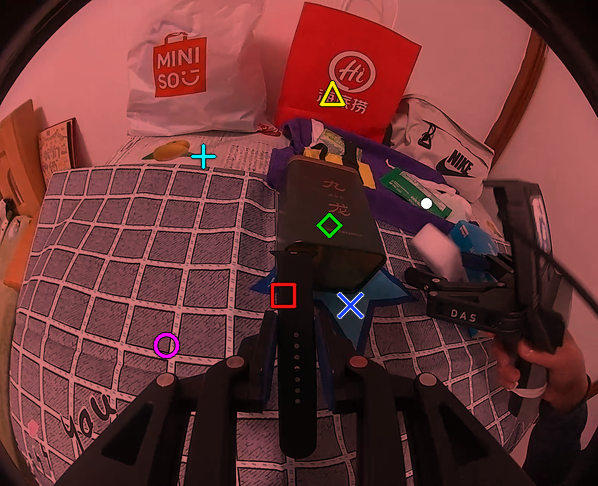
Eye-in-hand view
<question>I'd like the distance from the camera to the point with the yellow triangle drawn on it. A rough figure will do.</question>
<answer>33 centimeters.</answer>
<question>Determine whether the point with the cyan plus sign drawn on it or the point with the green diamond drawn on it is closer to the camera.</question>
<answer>The point with the green diamond drawn on it.</answer>
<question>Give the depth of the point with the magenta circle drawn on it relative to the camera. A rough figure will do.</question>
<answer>14 centimeters.</answer>
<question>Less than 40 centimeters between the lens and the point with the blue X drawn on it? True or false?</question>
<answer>True.</answer>
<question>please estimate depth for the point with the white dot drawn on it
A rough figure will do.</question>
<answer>32 centimeters.</answer>
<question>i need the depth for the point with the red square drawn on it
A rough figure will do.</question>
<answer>13 centimeters.</answer>
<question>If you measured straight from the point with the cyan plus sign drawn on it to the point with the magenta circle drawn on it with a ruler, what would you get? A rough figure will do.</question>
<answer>26 centimeters.</answer>
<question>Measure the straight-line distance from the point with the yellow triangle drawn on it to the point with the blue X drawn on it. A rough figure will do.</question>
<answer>37 centimeters.</answer>
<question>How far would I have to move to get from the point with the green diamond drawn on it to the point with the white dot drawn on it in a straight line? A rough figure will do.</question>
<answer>25 centimeters.</answer>
